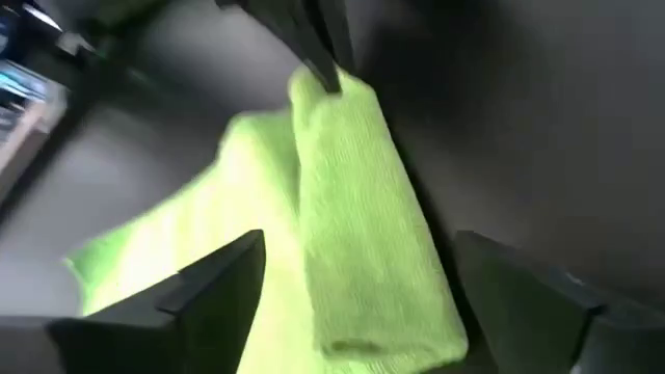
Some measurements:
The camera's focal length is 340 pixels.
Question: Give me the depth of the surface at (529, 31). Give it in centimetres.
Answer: 16.7 centimetres.

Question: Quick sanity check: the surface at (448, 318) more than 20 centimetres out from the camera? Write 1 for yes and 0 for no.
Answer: 0

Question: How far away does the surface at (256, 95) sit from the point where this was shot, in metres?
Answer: 0.272 metres.

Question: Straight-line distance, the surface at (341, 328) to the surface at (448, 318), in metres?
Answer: 0.045 metres.

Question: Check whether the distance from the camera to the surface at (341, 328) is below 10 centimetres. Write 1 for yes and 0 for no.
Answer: 0

